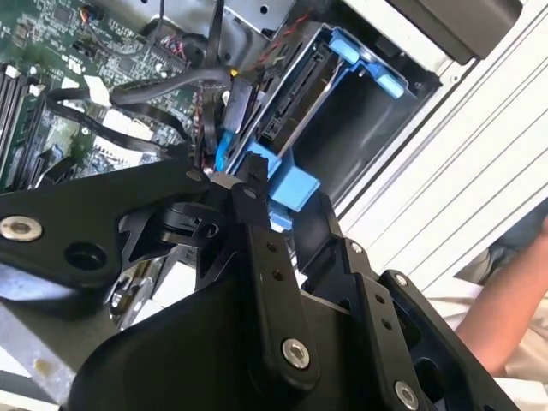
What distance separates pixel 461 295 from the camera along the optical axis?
0.640m

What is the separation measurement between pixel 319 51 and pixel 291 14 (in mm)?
58

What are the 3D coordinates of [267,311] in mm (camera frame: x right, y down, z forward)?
(-1, 22, 70)

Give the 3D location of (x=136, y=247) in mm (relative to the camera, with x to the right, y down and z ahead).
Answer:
(-39, 12, 95)

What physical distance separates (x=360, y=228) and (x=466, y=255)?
0.526 ft

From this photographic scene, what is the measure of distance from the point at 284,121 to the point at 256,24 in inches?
2.85

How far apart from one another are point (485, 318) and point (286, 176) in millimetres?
535

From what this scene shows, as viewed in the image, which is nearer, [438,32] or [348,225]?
[438,32]

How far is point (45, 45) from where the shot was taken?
0.950 feet

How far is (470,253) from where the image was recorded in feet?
1.478

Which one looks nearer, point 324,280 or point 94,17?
point 324,280

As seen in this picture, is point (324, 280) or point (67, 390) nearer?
point (67, 390)

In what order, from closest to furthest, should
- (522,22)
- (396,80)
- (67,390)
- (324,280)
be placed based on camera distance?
(67,390), (324,280), (396,80), (522,22)

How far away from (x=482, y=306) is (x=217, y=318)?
64.3 centimetres

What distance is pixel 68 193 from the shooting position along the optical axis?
0.075 m

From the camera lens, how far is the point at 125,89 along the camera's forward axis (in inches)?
5.90

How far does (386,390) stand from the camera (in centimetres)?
6.6

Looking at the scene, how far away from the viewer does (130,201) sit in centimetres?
8.5

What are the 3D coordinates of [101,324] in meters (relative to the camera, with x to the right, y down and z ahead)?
(-0.033, 0.023, 0.065)

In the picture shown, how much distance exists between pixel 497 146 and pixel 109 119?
0.406 m

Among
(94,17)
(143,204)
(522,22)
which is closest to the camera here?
(143,204)

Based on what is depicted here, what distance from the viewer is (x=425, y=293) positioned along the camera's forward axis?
485 mm

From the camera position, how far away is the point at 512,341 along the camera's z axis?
20.92 inches
